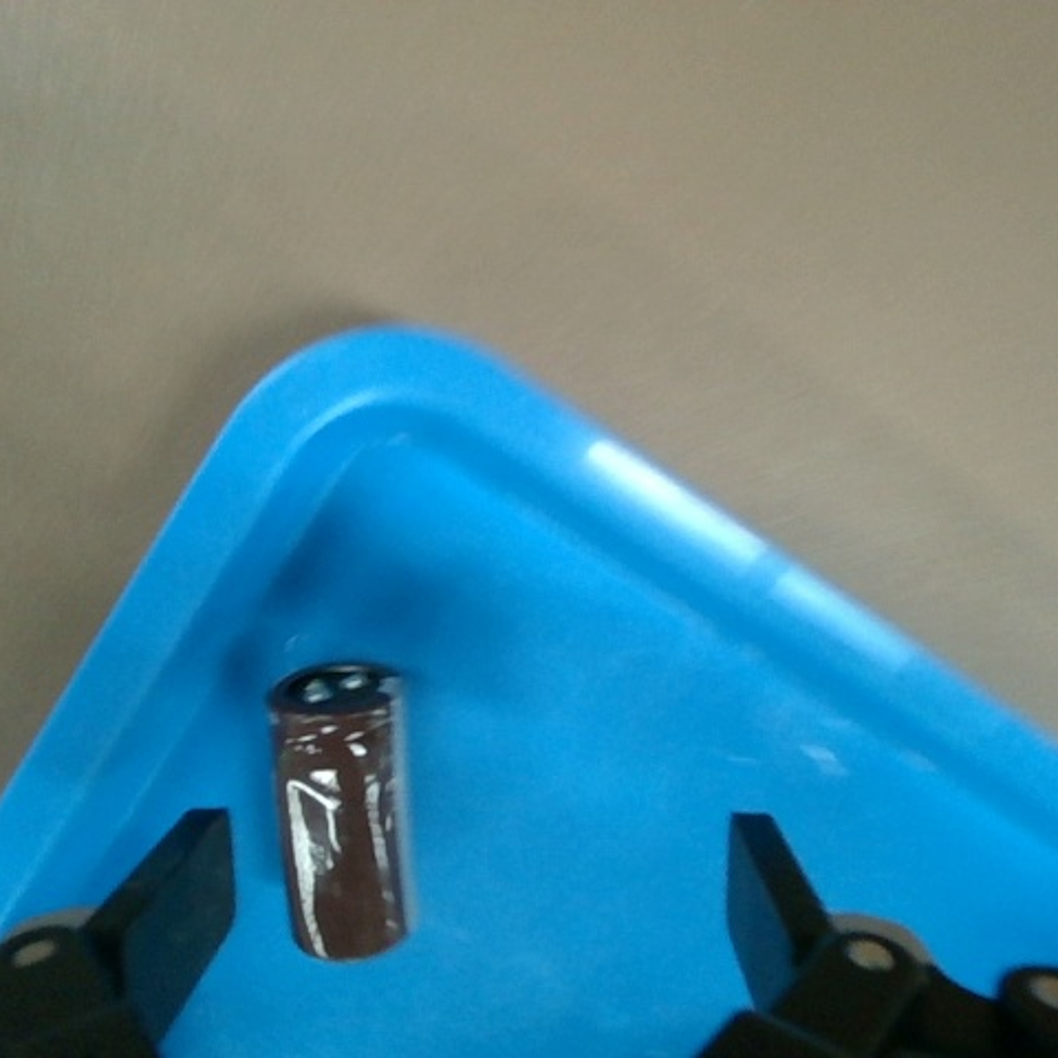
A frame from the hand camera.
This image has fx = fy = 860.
Width-wise, the electrolytic capacitor at (344, 814) comes in at 2.4 cm.
Measured end to end, the electrolytic capacitor at (344, 814) is approximately 6.0 cm.
The camera depth at the electrolytic capacitor at (344, 814) is 16.6 cm.
